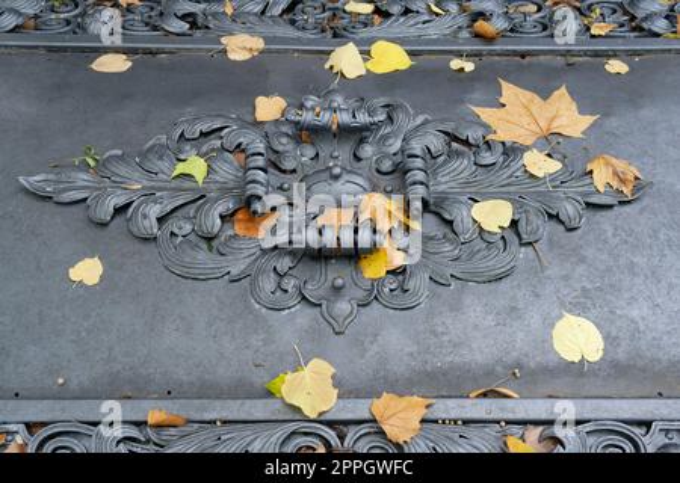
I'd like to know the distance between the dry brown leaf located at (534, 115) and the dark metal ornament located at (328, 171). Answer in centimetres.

28.5 centimetres

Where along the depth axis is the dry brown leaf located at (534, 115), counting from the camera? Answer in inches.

66.5 inches

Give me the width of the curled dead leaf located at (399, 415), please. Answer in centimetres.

5.9 centimetres

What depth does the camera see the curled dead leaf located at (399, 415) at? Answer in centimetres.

144.0 centimetres

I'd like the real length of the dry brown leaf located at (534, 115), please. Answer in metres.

0.164 metres

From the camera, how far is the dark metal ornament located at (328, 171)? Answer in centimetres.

163.0 centimetres

